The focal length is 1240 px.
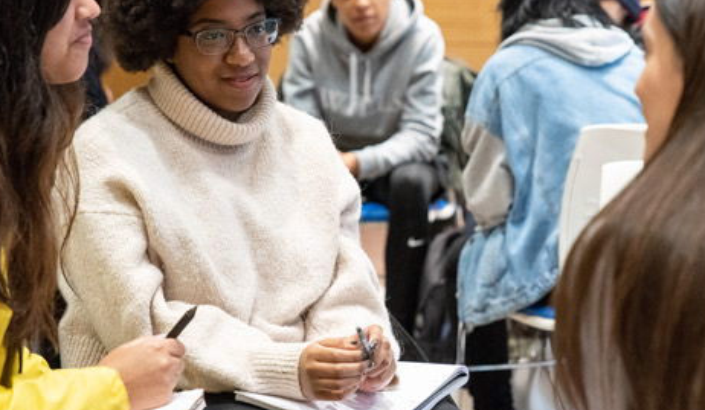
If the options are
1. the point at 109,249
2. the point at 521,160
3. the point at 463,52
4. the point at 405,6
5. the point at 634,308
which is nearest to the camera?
the point at 634,308

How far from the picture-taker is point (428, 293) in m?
3.98

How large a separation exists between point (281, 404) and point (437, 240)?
83.3 inches

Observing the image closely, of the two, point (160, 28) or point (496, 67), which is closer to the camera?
point (160, 28)

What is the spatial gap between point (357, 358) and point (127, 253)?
1.33ft

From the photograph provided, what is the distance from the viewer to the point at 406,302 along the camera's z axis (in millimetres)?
4139

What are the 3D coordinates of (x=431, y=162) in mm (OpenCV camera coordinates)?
(279, -151, 4399)

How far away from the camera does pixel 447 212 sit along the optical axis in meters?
4.32

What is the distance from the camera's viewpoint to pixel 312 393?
6.53 feet

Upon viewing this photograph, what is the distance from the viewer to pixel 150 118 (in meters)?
2.17

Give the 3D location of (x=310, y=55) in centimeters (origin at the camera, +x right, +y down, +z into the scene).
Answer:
(-15, -56, 468)

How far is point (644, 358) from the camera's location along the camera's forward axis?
1.20 meters

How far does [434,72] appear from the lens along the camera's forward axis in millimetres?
4528

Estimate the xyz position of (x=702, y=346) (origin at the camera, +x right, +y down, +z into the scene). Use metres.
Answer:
(0.33, 0.13, 1.15)

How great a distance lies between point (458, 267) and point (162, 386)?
2.07 metres

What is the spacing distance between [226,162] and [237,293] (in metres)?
0.24

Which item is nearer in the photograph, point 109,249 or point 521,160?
point 109,249

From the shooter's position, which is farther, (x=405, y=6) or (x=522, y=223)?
(x=405, y=6)

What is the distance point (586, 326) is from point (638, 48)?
2.71 m

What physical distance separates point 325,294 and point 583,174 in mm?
915

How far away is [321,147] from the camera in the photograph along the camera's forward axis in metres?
2.32

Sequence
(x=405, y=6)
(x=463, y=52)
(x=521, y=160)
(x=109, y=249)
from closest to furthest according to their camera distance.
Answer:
1. (x=109, y=249)
2. (x=521, y=160)
3. (x=405, y=6)
4. (x=463, y=52)

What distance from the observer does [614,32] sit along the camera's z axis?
11.6ft
